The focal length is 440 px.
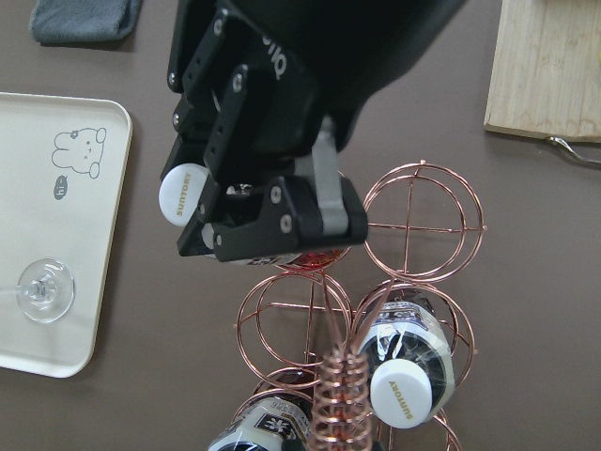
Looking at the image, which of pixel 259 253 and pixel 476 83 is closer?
pixel 259 253

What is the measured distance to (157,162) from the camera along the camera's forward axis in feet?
1.600

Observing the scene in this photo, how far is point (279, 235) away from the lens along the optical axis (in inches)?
5.54

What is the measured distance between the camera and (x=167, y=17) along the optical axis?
508mm

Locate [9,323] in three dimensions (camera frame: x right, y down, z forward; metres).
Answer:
(-0.324, 0.106, 0.484)

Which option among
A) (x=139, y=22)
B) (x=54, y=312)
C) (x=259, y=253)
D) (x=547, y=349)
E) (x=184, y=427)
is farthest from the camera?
(x=139, y=22)

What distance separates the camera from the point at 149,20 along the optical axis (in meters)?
0.511

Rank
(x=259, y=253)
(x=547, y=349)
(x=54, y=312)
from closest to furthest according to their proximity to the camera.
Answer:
(x=259, y=253) < (x=547, y=349) < (x=54, y=312)

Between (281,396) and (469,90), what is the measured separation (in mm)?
353

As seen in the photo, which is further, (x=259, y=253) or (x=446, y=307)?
(x=446, y=307)

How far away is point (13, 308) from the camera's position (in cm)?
48.6

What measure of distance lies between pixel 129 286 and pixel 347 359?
0.315 meters

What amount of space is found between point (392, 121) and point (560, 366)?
0.288 meters

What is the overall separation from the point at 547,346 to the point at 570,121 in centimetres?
21.7

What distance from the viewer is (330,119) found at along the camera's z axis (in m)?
0.139

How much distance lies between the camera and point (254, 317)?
17.81 inches

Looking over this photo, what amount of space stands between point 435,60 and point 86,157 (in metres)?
0.399

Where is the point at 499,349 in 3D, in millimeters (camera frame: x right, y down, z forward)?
(190, 116, 418)

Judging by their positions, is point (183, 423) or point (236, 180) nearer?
point (236, 180)

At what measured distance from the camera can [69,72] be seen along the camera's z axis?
516 mm

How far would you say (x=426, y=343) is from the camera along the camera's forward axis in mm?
282

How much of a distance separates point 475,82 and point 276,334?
0.332 metres

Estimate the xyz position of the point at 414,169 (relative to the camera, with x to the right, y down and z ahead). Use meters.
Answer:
(0.117, -0.060, 0.449)
